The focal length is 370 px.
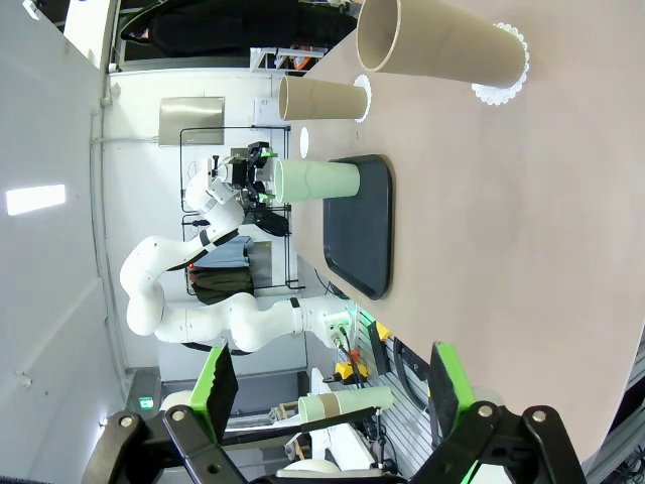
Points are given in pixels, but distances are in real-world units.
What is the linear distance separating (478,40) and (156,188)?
172.55 inches

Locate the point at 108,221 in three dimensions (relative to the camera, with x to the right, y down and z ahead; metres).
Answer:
(-2.657, -0.366, 3.908)

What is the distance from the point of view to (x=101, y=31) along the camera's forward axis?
307.6cm

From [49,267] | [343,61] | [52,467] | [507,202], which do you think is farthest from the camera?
[49,267]

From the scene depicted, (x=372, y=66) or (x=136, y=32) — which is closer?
(x=372, y=66)

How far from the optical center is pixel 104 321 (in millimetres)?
3780

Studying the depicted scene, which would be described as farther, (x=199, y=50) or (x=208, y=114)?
(x=208, y=114)

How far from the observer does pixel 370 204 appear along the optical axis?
2.209 ft

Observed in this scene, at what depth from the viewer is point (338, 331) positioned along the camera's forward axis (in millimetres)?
1157

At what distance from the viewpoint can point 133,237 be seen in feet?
13.29

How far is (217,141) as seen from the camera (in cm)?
413.0

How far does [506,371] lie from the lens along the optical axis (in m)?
0.36

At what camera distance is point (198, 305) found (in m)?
4.49

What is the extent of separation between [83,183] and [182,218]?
4.303ft

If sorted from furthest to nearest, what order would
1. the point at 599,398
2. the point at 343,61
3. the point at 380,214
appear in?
the point at 343,61 → the point at 380,214 → the point at 599,398

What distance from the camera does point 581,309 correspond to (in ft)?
0.87

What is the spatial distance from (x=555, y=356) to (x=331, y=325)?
899 millimetres

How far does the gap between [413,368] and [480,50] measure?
70.5 cm

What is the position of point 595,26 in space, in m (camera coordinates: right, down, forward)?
(0.234, -0.194, 0.204)

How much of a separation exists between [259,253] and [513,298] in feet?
14.51

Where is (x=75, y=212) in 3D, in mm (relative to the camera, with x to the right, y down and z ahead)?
(-2559, -398, 3095)

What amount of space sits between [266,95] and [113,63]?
2.04 m

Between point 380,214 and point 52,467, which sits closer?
point 380,214
